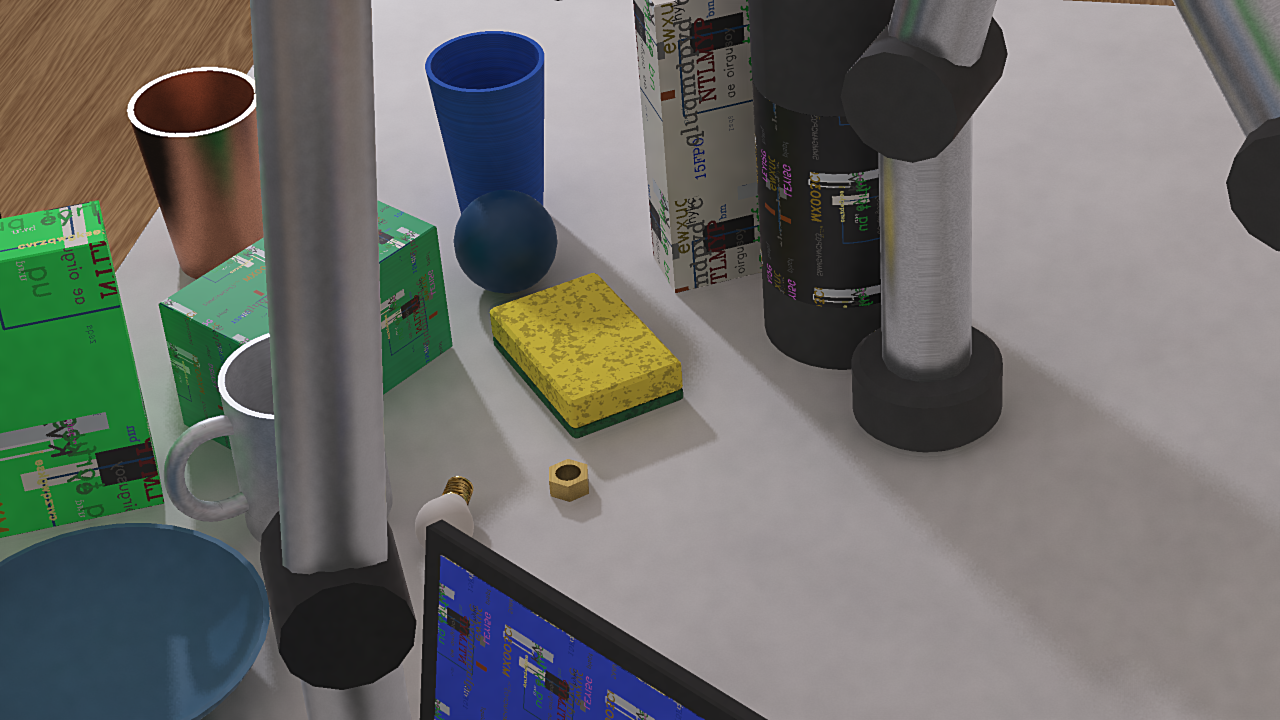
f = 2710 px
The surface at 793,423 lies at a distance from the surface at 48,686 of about 39 centimeters.
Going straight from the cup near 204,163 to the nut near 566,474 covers 28 centimeters.
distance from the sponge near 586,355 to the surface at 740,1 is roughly 20 centimeters
